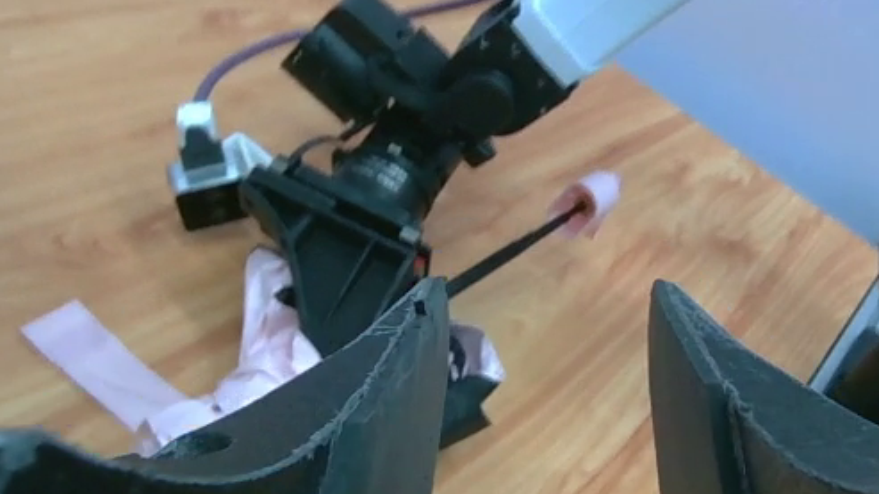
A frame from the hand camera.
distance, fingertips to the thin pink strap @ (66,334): 0.351 metres
